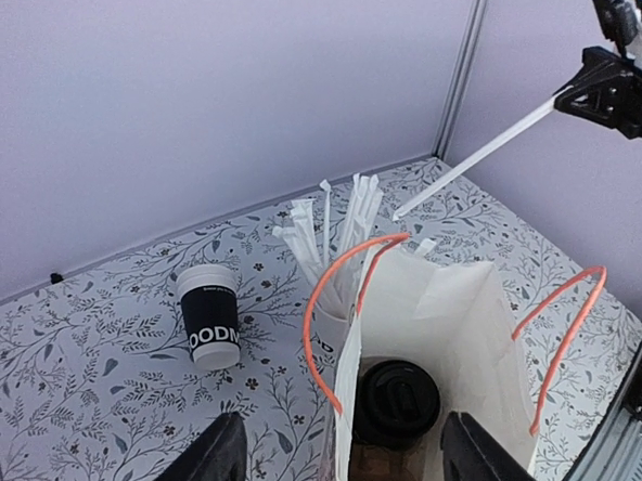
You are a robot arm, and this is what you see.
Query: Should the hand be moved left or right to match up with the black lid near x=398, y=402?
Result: right
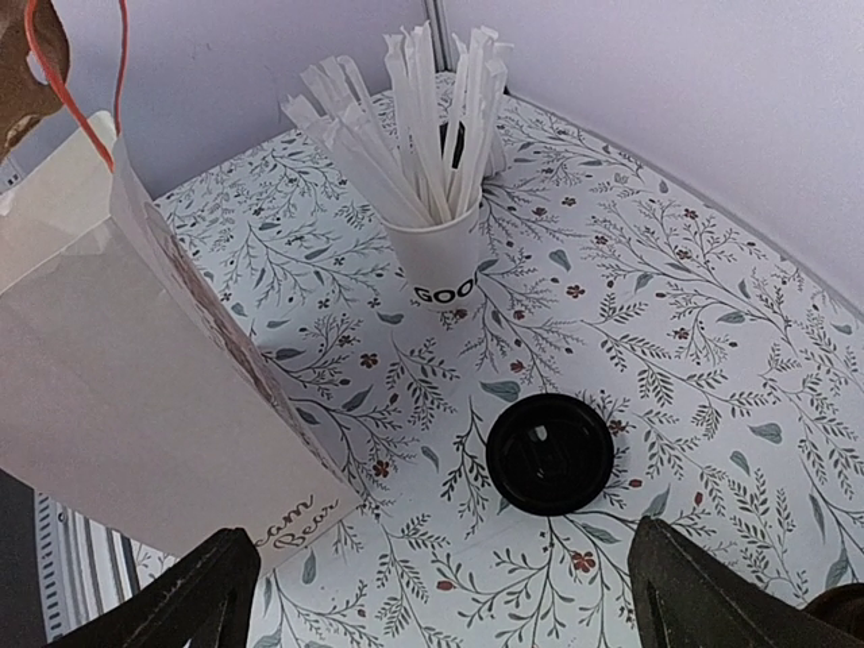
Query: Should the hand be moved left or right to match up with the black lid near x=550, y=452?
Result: right
